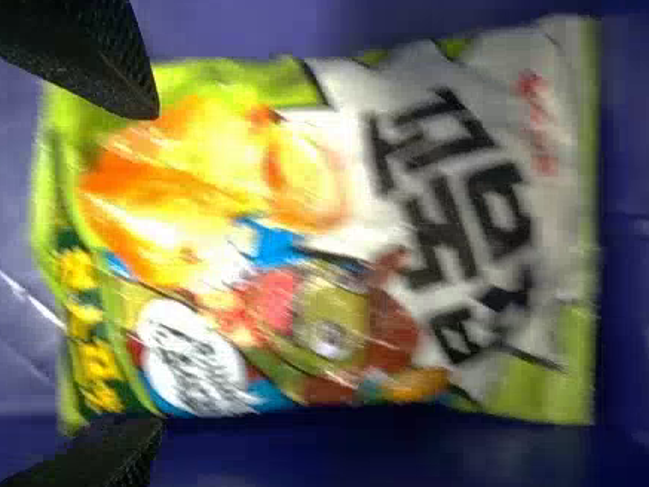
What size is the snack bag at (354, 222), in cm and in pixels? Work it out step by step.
True size ≈ 22.7 cm
Opposite edges: (33, 227), (593, 219)
Size in pixels = √((593 − 33)² + (227 − 219)²) = 560 px
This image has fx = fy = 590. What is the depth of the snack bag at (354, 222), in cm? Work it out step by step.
Distance from the camera = focal length × true size ÷ size in pixels = 590 × 22.7 ÷ 560 = 23.9 cm
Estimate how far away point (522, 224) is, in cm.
22.7
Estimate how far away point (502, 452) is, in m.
0.23
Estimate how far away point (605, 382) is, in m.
0.25
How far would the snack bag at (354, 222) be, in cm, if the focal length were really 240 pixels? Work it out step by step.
Distance from the camera = focal length × true size ÷ size in pixels = 240 × 22.7 ÷ 560 = 9.7 cm
